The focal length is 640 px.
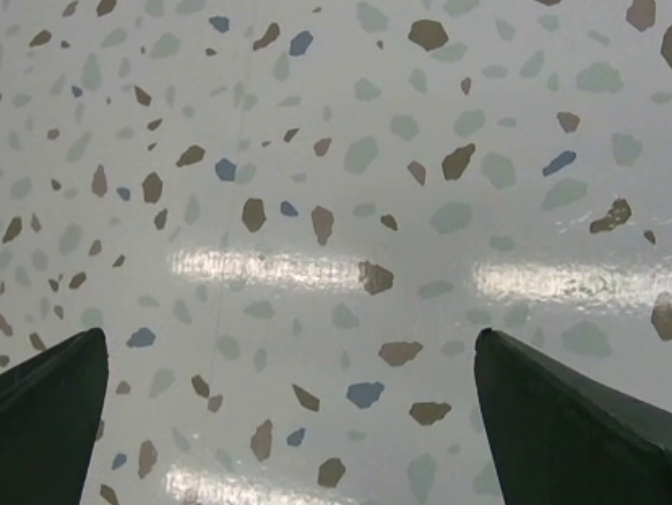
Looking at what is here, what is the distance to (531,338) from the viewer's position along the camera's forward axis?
0.289 metres

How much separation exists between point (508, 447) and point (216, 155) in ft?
0.893

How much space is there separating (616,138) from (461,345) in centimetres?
11.5

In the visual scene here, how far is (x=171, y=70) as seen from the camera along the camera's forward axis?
0.383 metres

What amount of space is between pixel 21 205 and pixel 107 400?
0.146m

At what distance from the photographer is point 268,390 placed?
32.6 centimetres

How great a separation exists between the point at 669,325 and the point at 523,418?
18.4 cm

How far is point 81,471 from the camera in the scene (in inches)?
5.00

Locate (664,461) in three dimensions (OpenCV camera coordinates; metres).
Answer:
(0.038, 0.025, 0.076)

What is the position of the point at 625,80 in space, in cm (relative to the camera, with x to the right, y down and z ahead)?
(13.0, -7.7, 29.6)

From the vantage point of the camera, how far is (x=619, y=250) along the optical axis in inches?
11.16

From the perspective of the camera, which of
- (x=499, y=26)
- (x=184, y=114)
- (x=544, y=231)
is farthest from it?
(x=184, y=114)

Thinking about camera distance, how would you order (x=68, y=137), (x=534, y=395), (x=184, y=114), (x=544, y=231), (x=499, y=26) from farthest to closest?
(x=68, y=137) > (x=184, y=114) > (x=499, y=26) > (x=544, y=231) > (x=534, y=395)

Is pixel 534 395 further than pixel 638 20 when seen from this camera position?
No

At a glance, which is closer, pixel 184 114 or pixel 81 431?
pixel 81 431

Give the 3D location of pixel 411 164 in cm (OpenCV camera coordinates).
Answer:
(3.7, -4.3, 32.2)

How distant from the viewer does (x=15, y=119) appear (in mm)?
422

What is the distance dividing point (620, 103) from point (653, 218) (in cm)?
5.5

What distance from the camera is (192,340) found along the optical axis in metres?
0.346

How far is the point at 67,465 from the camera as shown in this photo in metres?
0.118

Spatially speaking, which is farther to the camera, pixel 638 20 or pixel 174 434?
pixel 174 434

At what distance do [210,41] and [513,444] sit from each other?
31.9 cm

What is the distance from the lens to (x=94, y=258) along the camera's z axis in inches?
14.90
